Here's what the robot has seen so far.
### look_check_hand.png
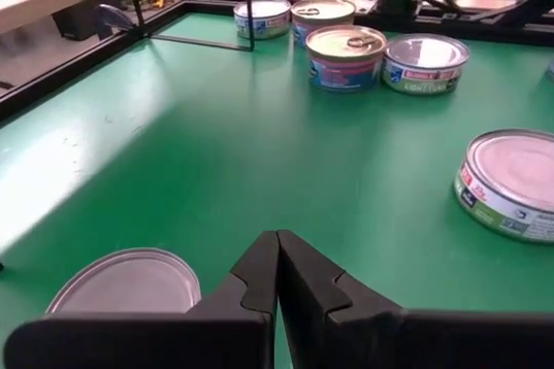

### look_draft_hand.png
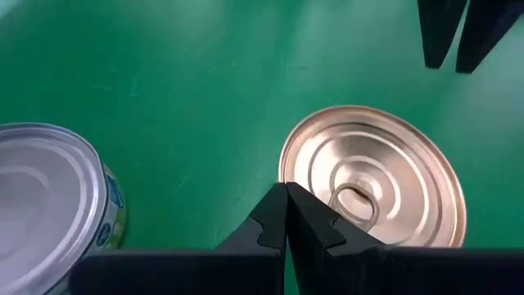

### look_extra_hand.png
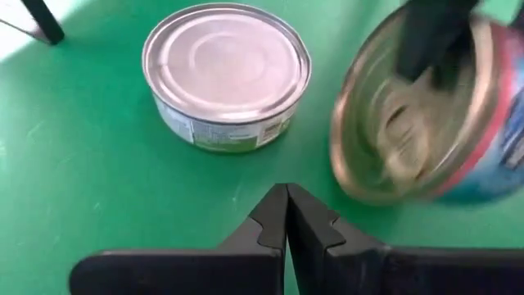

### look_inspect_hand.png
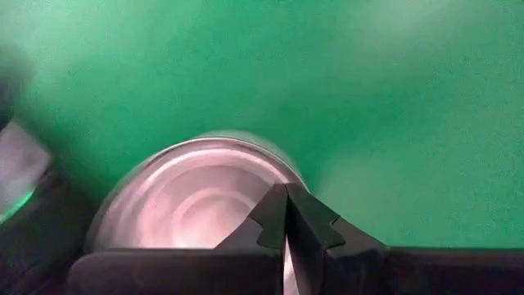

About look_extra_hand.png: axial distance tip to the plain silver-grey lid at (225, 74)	4 centimetres
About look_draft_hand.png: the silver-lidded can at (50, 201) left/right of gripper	Left
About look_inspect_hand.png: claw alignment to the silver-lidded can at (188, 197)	5 centimetres left; 1 centimetre down
